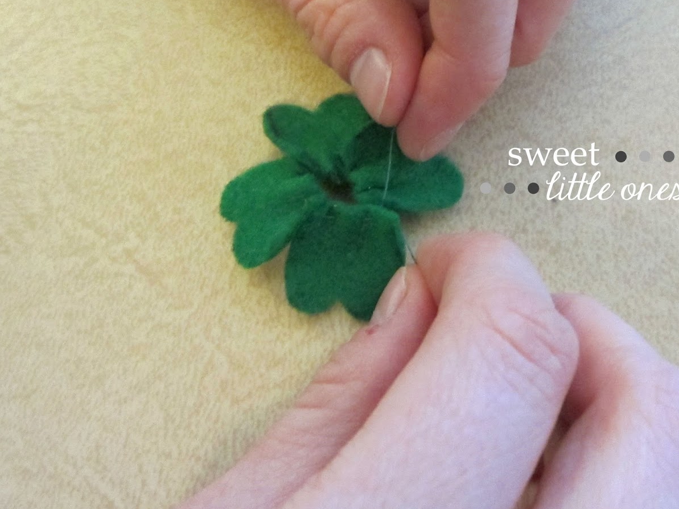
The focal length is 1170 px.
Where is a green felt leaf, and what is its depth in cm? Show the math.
Pixel: (344, 258)
Edge pixels: (288, 300), (398, 217)
Size in pixels = sqrt((398 - 288)^2 + (300 - 217)^2) = 138 px
Real size ≈ 2.5 cm
Depth = focal length * real size / size in pixels = 1170 * 2.5 / 138 = 21.2 cm
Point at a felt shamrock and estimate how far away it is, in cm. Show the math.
Pixel: (334, 202)
Edge pixels: (245, 266), (398, 143)
Size in pixels = sqrt((398 - 245)^2 + (266 - 143)^2) = 196 px
Real size ≈ 3.6 cm
Depth = focal length * real size / size in pixels = 1170 * 3.6 / 196 = 21.5 cm
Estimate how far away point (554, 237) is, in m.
0.216
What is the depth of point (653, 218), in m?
0.217
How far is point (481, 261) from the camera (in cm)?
19.4
